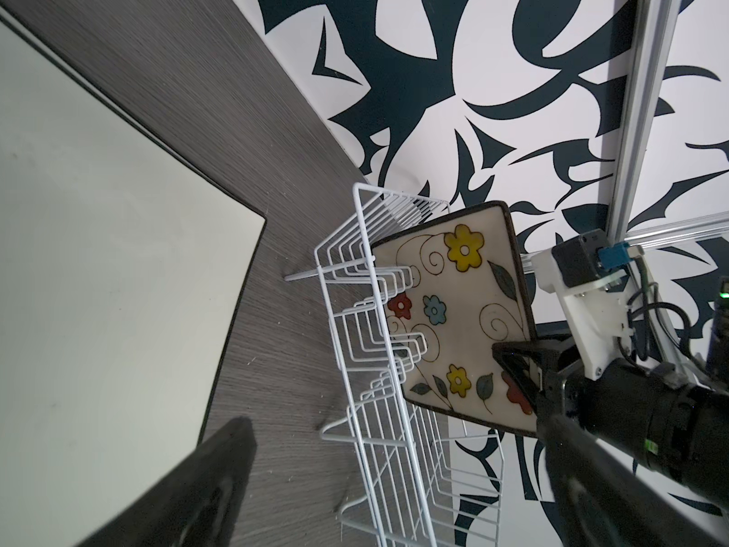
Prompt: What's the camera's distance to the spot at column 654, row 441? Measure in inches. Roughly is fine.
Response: approx. 7 in

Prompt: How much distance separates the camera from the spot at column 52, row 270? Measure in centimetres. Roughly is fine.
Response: approx. 15 cm

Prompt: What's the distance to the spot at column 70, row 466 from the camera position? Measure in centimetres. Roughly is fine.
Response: approx. 14 cm

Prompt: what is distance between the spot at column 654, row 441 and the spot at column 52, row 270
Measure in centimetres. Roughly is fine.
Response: approx. 32 cm

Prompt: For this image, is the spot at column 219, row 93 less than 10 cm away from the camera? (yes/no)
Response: no

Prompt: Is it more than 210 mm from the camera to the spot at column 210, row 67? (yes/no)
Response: yes

